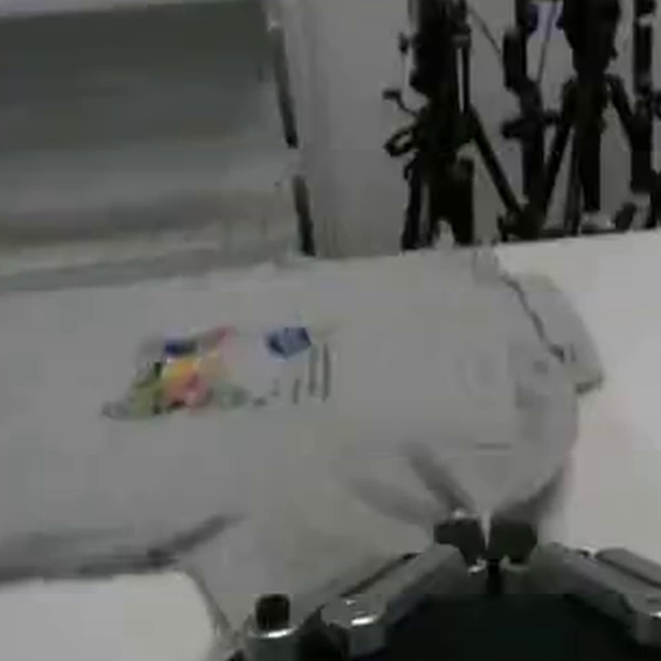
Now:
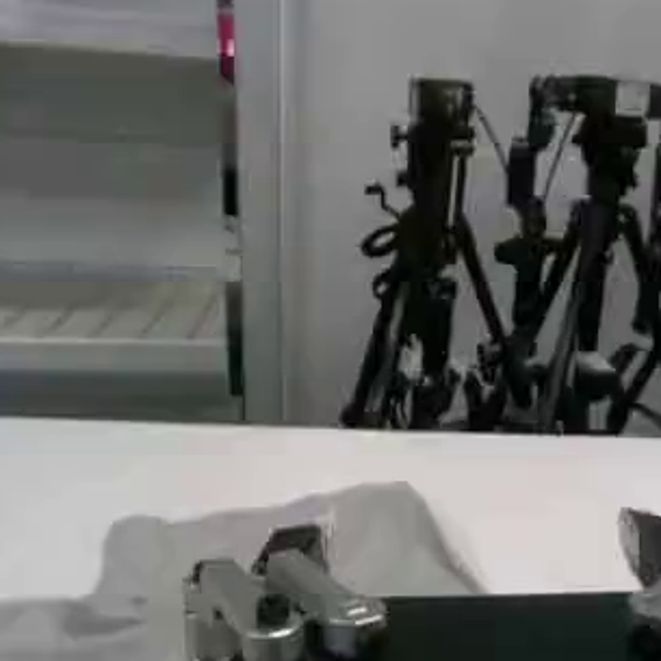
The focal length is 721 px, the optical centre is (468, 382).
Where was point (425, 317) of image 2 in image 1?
[449, 201]
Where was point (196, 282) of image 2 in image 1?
[256, 203]
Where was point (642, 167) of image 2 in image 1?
[621, 41]
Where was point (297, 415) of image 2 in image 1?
hidden
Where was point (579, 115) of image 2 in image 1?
[559, 1]
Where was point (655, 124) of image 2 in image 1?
out of view
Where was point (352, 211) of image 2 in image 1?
[369, 123]
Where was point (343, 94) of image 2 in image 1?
[347, 16]
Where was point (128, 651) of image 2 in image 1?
[317, 361]
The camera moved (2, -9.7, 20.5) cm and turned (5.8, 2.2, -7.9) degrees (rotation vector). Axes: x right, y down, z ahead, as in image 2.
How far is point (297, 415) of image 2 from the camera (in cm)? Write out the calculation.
In image 1: hidden, so can't triangulate
Depth by eye ≈ 148.6 cm
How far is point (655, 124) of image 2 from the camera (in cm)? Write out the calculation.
In image 1: out of view, so can't triangulate
Depth by eye ≈ 115.8 cm
